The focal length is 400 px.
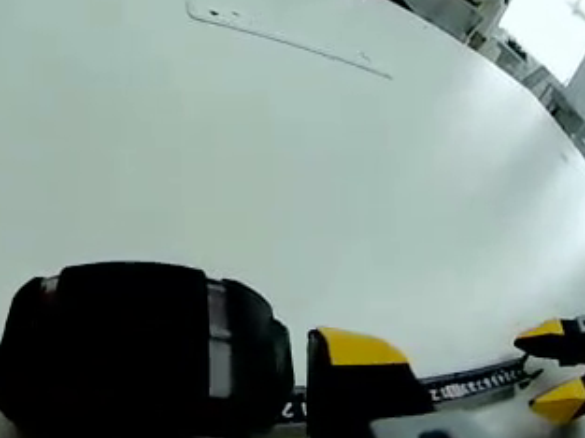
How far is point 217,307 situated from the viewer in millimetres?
91

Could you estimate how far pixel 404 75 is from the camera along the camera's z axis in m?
0.564

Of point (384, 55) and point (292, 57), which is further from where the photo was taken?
point (384, 55)

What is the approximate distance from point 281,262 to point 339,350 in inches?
4.70

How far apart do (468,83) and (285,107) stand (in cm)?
65.0

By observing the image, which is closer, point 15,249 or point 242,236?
point 15,249

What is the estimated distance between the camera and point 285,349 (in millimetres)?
104

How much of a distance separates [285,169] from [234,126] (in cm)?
4.9

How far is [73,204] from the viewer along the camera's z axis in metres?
0.174

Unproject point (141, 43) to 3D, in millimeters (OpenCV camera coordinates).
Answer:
(-122, -147, 290)

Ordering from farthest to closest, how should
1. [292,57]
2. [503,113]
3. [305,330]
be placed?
1. [503,113]
2. [292,57]
3. [305,330]

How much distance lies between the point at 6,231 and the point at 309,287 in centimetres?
16.0

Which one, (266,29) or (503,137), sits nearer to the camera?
(266,29)

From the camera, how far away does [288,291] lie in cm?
21.2

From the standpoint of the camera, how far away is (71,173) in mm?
184

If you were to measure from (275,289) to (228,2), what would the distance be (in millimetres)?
387

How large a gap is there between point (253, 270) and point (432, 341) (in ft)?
0.442

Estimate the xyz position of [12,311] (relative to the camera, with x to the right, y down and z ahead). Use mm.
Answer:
(-71, 28, 84)

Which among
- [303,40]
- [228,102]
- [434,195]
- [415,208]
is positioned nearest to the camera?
[228,102]

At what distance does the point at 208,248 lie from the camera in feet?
0.662

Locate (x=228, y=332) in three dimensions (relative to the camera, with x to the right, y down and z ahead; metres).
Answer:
(-0.014, 0.027, 0.090)

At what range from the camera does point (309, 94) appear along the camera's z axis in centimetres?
36.5

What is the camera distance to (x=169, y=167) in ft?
0.727
